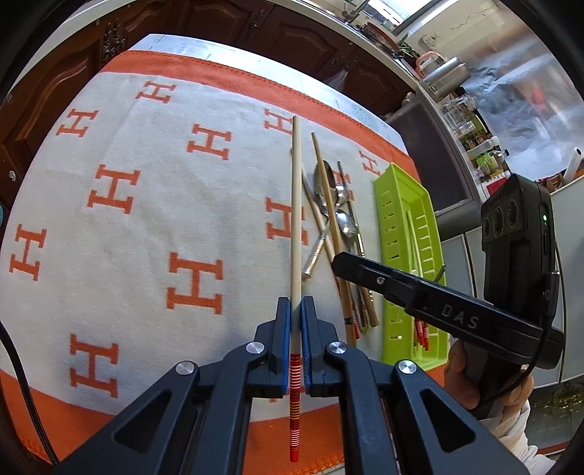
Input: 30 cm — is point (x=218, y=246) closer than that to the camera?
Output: Yes.
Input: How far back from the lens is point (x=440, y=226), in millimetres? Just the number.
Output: 688
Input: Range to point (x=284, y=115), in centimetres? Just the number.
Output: 28.5
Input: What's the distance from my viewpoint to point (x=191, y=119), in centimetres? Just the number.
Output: 20.7
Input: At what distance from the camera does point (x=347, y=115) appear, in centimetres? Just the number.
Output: 38.0
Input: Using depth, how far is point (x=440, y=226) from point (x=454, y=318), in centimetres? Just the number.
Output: 77.9
